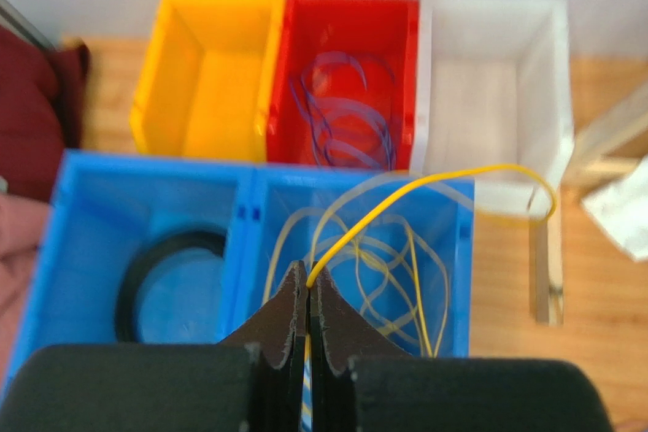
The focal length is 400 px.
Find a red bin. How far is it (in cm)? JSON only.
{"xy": [346, 37], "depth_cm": 39.5}
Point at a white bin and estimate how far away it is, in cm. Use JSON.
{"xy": [558, 101], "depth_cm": 31.4}
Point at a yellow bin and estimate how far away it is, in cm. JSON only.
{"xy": [199, 83], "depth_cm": 43.6}
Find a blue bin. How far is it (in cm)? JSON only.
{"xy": [246, 175], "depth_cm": 28.6}
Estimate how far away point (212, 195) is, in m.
0.33
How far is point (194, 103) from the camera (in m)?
0.43
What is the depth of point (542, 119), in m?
0.34
